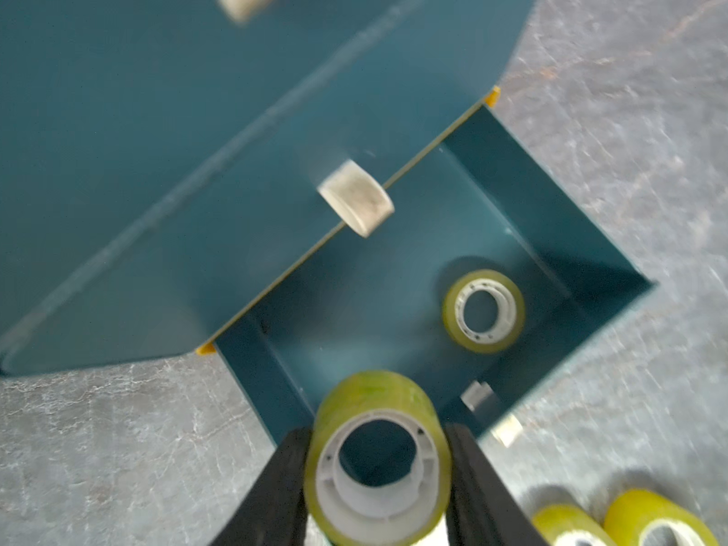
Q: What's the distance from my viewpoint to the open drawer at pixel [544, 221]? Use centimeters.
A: 18 cm
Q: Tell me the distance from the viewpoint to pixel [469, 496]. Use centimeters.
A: 7 cm
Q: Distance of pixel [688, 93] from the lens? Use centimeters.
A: 21 cm
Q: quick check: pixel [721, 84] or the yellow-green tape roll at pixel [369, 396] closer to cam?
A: the yellow-green tape roll at pixel [369, 396]
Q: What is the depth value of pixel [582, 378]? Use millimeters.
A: 192 mm
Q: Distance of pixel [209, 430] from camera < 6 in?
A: no
